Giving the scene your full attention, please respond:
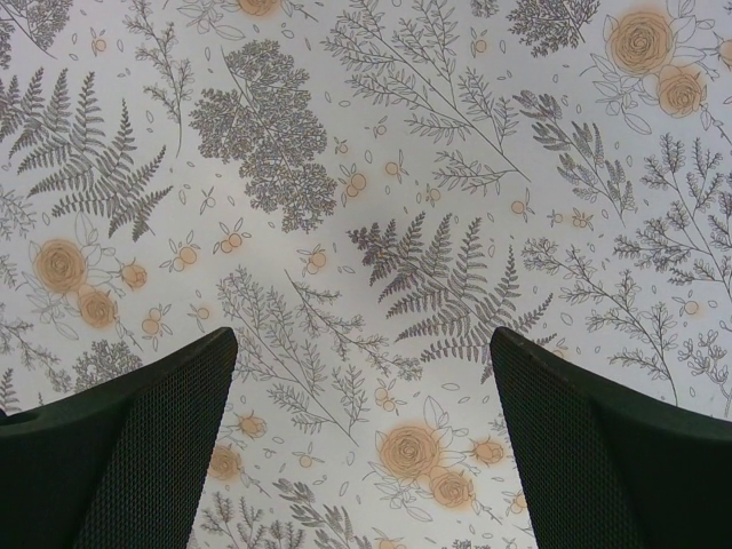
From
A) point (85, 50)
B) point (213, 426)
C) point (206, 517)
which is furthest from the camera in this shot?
point (206, 517)

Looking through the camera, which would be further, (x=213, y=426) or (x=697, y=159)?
(x=697, y=159)

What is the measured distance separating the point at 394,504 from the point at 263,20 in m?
0.353

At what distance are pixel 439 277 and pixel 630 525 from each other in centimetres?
24.1

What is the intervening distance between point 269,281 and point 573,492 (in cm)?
25.6

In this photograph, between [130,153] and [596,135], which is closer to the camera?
[596,135]

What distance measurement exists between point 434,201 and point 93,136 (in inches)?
9.62

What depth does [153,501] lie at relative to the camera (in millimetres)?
93

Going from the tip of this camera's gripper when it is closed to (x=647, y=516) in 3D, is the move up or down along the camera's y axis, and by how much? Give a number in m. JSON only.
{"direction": "down", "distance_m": 0.016}

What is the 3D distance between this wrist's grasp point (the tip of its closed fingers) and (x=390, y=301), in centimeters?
16.5

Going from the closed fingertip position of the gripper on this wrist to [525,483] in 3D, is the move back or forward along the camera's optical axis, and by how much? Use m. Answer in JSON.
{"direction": "back", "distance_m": 0.032}

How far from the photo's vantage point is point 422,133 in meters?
0.298

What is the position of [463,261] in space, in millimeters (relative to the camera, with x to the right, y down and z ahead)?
(66, -12, 306)

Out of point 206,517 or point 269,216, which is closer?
point 269,216

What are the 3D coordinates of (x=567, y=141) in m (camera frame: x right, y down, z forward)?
(0.132, -0.091, 0.292)

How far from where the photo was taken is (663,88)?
0.932 feet

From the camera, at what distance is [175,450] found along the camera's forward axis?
103 millimetres

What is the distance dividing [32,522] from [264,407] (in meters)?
0.274

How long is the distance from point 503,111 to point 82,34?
29.3 cm

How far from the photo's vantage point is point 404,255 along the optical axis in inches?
12.14

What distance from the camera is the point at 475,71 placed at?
0.957ft

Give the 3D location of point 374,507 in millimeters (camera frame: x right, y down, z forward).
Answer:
(6, 169, 331)

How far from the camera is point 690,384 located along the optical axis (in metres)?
0.304

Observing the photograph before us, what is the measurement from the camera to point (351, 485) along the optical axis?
1.084ft

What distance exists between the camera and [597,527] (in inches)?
3.18

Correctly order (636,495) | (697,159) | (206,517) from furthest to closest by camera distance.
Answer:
(206,517), (697,159), (636,495)

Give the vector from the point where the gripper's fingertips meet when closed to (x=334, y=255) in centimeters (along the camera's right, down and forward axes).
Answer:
(-2.1, -3.6, 16.3)
